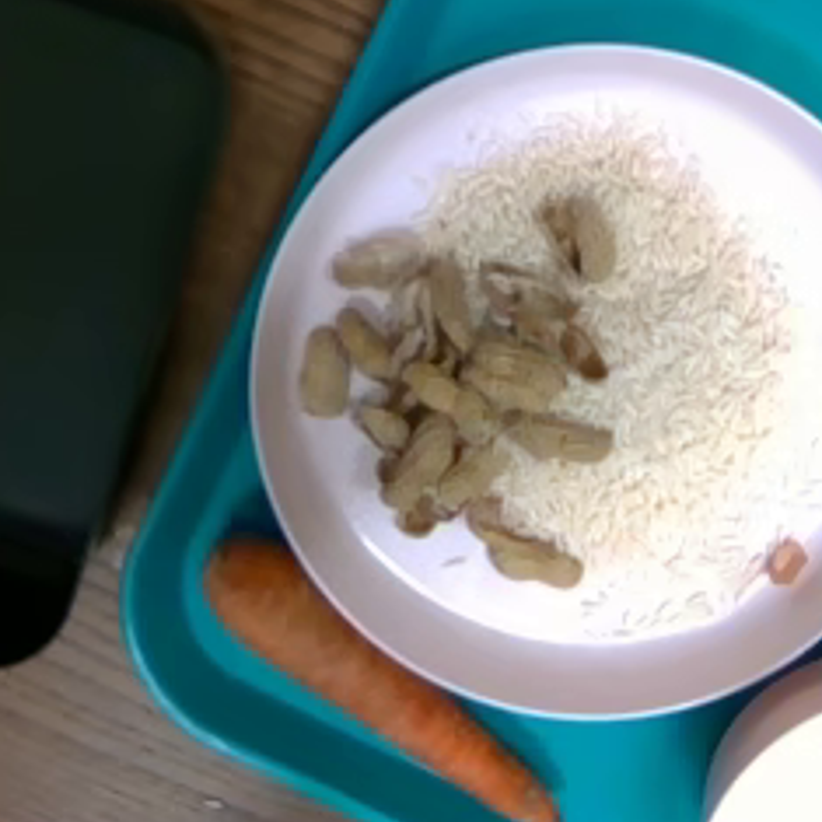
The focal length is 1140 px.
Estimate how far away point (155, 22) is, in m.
0.318
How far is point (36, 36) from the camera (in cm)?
31.8
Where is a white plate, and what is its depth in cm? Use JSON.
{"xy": [480, 631], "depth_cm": 33.1}
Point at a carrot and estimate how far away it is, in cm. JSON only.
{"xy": [271, 610], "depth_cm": 31.3}
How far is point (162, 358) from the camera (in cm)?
33.1
